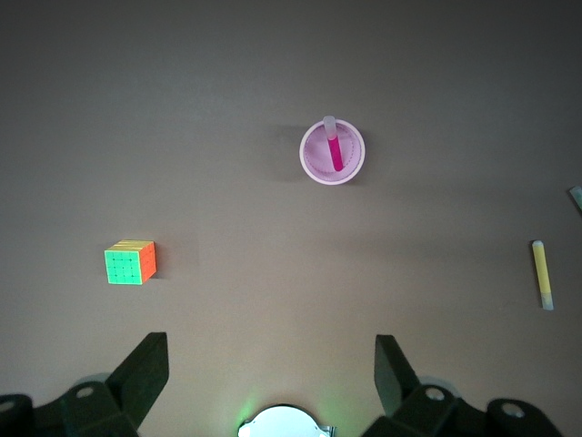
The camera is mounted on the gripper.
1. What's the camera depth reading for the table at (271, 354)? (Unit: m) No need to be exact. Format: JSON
{"value_m": 0.68}
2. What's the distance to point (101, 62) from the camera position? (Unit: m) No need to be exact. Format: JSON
{"value_m": 0.56}
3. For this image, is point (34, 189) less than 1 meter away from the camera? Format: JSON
{"value": true}
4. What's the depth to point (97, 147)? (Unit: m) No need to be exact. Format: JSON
{"value_m": 0.60}
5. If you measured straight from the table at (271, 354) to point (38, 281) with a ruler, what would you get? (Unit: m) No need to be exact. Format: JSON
{"value_m": 0.46}
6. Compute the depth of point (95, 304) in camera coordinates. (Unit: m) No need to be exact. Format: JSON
{"value_m": 0.67}
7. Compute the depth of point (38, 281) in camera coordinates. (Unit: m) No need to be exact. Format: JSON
{"value_m": 0.66}
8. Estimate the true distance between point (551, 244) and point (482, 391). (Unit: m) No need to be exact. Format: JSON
{"value_m": 0.31}
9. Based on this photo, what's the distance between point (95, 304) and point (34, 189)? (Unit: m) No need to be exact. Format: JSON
{"value_m": 0.24}
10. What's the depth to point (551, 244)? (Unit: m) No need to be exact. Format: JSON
{"value_m": 0.60}
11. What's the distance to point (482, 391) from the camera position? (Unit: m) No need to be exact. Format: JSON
{"value_m": 0.67}
